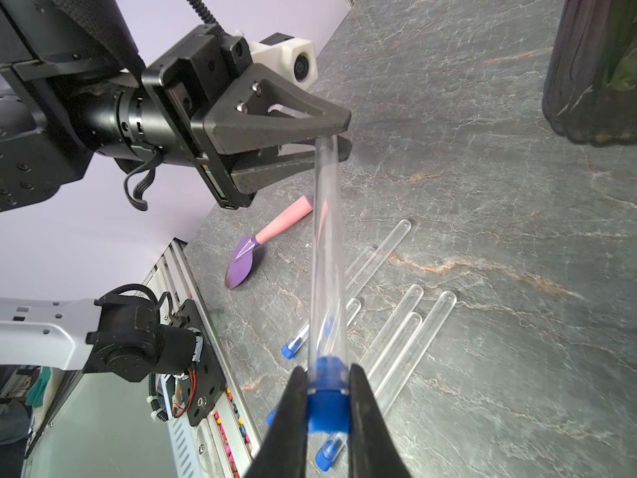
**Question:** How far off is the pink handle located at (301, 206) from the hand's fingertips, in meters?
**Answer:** Something like 0.319 meters.

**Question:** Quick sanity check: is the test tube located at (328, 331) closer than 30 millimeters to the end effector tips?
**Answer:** Yep

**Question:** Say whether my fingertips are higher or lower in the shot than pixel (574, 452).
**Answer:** The fingertips are higher in the shot.

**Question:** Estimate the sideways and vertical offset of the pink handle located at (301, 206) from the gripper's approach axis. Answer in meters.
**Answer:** Shift 0.036 meters to the left and 0.058 meters down.

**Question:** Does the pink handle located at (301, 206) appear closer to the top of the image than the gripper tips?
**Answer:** Yep.

